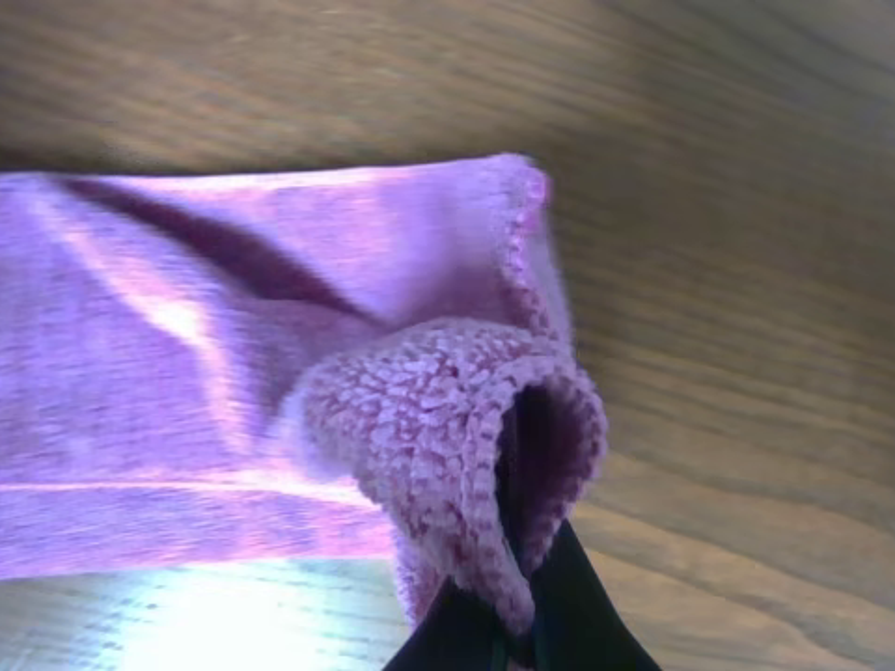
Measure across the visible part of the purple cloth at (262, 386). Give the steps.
Actual size ≈ 11.1 cm
Edge pixels: (262, 176), (262, 556)
Apparent size = 556 - 176 = 380 px
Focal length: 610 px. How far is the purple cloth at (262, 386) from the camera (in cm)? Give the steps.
Distance from the camera = focal length * actual size / apparent size = 610 * 11.1 / 380 = 17.8 cm
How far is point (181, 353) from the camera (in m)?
0.168
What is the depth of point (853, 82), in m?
0.217
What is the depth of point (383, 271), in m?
0.178
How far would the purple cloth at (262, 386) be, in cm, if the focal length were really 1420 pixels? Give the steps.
Distance from the camera = focal length * actual size / apparent size = 1420 * 11.1 / 380 = 41.5 cm
